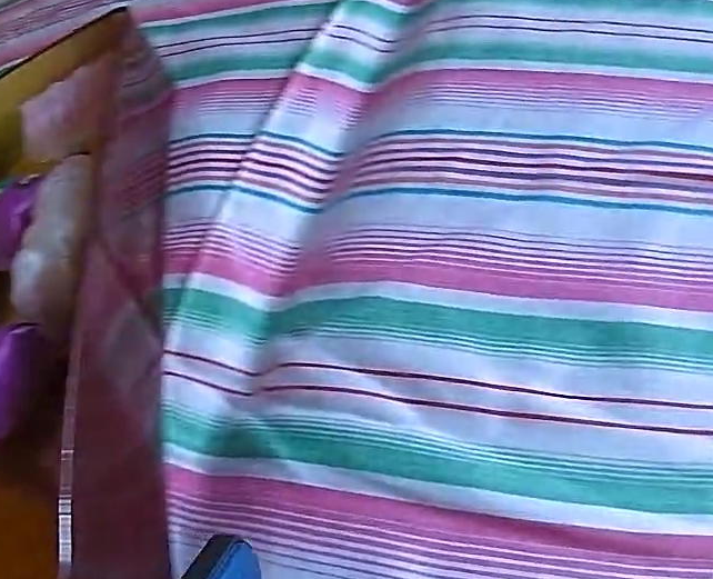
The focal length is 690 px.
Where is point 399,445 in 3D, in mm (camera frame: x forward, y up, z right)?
(188, -44, 12)

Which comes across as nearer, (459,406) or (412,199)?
(459,406)

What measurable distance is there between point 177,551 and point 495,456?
10.3cm

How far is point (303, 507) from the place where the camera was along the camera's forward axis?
18.8 centimetres

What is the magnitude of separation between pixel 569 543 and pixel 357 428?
0.069 metres

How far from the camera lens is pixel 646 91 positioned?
24.4 centimetres

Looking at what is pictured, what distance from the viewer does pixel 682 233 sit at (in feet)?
0.668

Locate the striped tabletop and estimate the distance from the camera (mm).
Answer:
(612, 241), 209 mm

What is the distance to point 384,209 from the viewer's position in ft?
0.797

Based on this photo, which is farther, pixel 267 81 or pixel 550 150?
pixel 267 81

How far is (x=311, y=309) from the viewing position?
0.230 meters

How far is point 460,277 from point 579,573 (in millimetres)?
100

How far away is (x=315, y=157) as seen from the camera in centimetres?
28.3

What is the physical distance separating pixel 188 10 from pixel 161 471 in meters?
0.299

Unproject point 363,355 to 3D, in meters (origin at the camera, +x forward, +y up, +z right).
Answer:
(0.210, -0.020, 0.002)

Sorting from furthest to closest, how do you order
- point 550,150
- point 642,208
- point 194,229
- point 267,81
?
point 267,81 > point 194,229 > point 550,150 > point 642,208

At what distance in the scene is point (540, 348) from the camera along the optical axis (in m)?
0.194

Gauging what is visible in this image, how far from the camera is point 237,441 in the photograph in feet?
0.701
